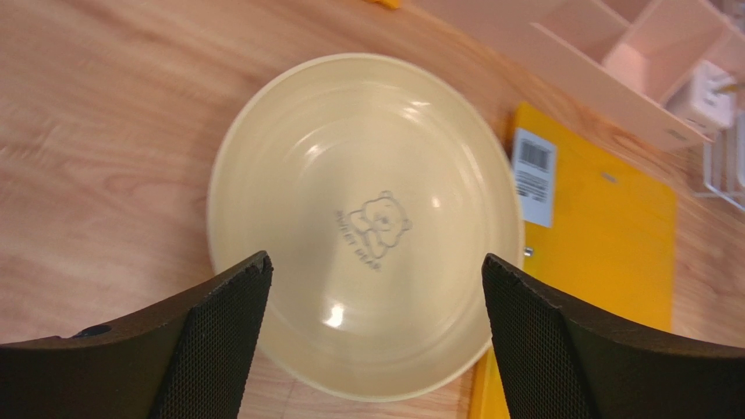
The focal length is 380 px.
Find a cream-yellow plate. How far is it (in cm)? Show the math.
Position in the image: (363, 184)
Opposite edges: (300, 379), (425, 71)
Size in the image = sqrt((425 - 300)**2 + (379 - 71)**2) = 332 px
Actual size ~ 19.6 cm
Depth = focal length * actual size / size in the image = 380 * 19.6 / 332 = 22.4 cm
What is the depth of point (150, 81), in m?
0.206
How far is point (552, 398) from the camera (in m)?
0.088
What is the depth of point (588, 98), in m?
0.348
